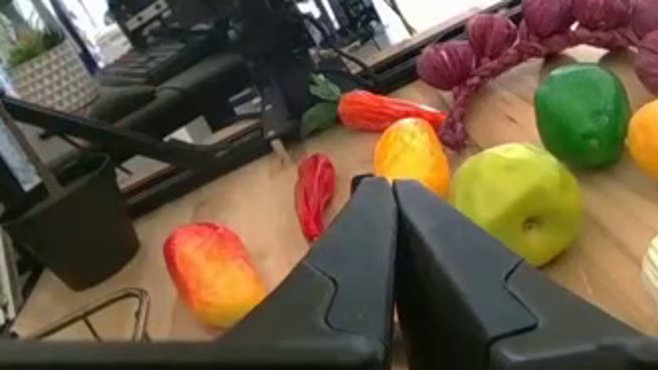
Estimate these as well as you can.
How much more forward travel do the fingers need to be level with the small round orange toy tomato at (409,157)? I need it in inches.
13.7 inches.
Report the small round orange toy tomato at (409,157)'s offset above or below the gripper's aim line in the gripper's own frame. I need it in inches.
6.4 inches down.
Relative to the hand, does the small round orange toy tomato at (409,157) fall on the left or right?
Right.
